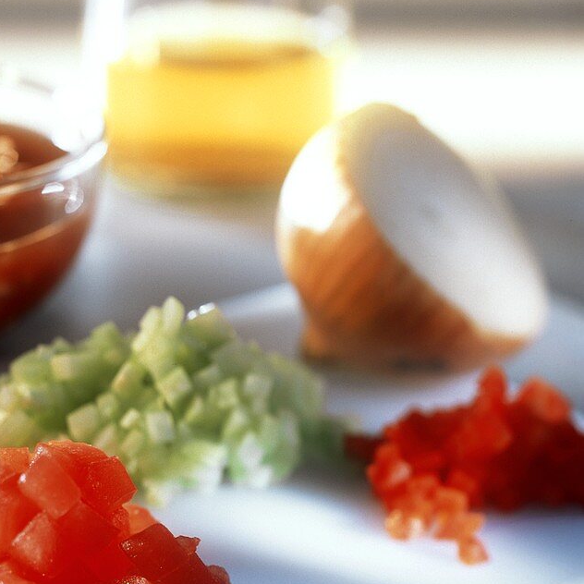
Prompt: Depth of the yellow oil from the viewer? Report lengths in m. Answer in a sentence.
Response: From the viewpoint of this photo, the yellow oil is 0.667 m away.

Prompt: Depth of the halved onion from the viewer? Report lengths in m. Answer in a sentence.
Response: From the viewpoint of this photo, the halved onion is 0.551 m away.

Prompt: Depth of the diced cucumber from the viewer? Report lengths in m. Answer in a sentence.
Response: From the viewpoint of this photo, the diced cucumber is 0.515 m away.

Prompt: Depth of the spot at pixel (64,372) from the viewer? Report lengths in m. Answer in a sentence.
Response: From the viewpoint of this photo, the spot at pixel (64,372) is 0.519 m away.

Prompt: Depth of the spot at pixel (408,518) from the viewer? Report lengths in m. Answer in a sentence.
Response: From the viewpoint of this photo, the spot at pixel (408,518) is 0.509 m away.

Prompt: Depth of the spot at pixel (164,33) from the viewer? Report lengths in m. Answer in a sentence.
Response: From the viewpoint of this photo, the spot at pixel (164,33) is 0.682 m away.

Prompt: is the spot at pixel (376,299) closer than 0.23 m to the camera
Response: No.

